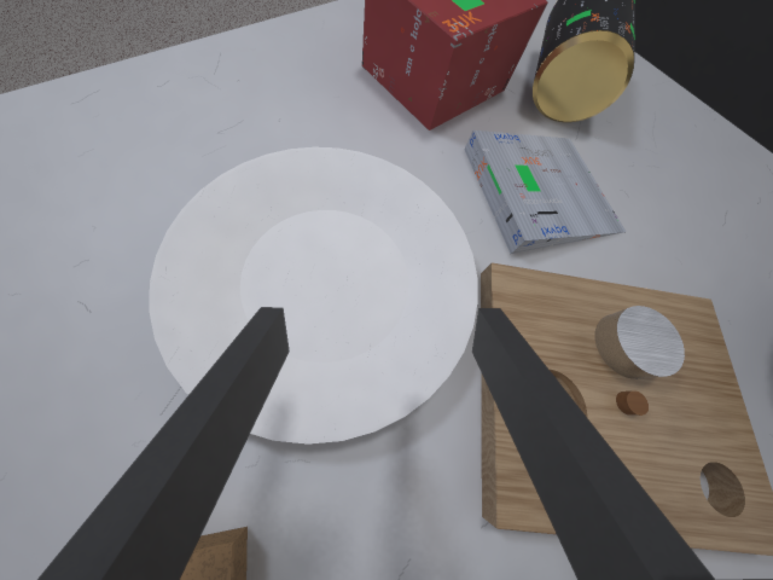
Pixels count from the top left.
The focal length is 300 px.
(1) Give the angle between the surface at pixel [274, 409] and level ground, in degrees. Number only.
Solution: 26
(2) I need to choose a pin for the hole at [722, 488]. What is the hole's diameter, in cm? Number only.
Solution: 2.7
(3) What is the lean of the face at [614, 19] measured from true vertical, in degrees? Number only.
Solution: 89
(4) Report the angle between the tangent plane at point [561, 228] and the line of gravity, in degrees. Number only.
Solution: 80
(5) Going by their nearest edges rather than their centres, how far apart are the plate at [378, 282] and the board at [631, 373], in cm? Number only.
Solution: 1.2
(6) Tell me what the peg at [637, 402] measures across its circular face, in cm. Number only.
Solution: 1.3
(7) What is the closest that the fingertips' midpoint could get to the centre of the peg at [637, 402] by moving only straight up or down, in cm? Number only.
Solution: 15.8
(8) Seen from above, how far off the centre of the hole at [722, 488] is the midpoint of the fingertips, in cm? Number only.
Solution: 21.3
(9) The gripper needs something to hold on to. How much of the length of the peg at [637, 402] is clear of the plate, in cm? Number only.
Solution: 0.8
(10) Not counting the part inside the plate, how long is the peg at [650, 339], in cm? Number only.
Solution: 1.7
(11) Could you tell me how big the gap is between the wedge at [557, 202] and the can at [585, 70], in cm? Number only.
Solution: 1.6
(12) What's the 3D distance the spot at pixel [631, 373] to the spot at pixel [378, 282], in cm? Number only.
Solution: 16.3
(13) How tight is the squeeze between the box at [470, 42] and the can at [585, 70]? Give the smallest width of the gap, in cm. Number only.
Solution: 1.7
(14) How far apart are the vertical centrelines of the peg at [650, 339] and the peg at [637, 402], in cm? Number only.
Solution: 3.7
